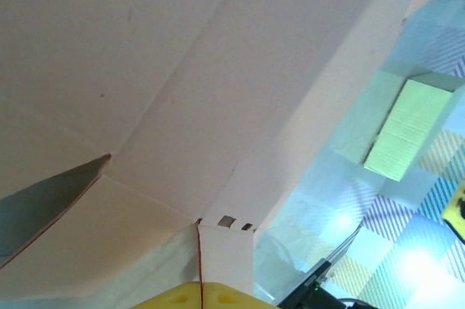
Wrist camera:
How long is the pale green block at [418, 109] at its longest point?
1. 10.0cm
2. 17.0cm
1.
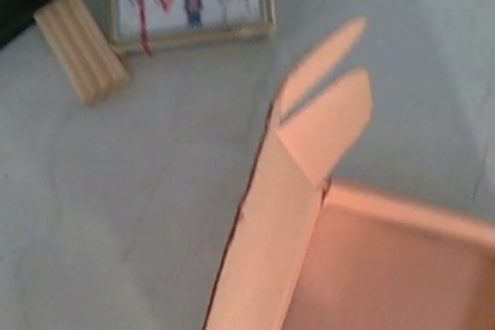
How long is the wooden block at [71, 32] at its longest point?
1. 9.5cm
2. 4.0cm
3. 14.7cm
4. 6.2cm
4.
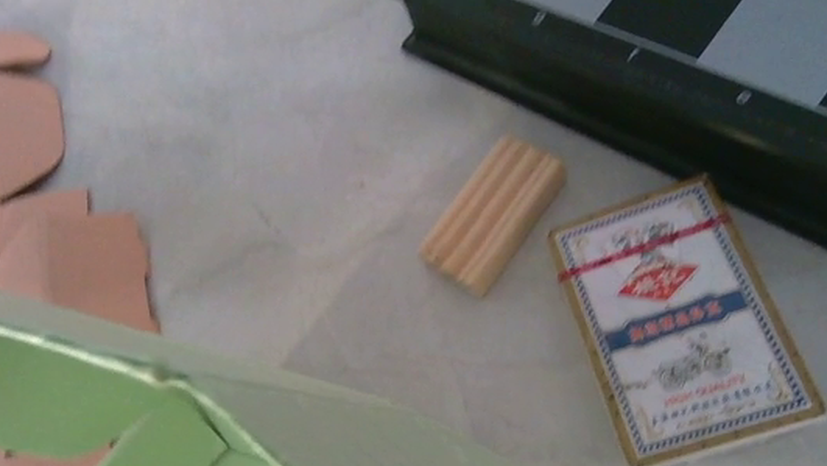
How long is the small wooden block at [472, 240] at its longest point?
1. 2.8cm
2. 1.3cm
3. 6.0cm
3.
